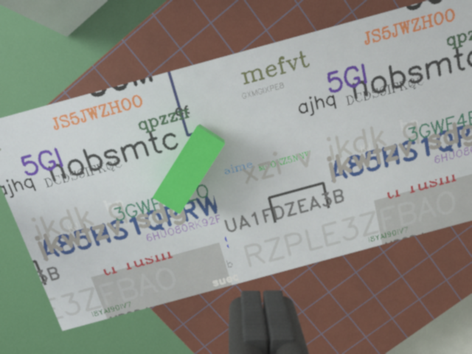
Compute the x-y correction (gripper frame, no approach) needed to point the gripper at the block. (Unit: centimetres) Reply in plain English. Correction is 5.4 centimetres to the left and 0.7 centimetres up.
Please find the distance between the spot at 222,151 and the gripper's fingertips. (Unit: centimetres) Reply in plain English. Something like 27.9 centimetres.
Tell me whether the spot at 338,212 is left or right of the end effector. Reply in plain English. Easy: right.
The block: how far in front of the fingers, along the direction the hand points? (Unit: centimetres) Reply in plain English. Looks like 22.8 centimetres.
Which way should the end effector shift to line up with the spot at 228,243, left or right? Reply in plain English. Pretty sure it's left.
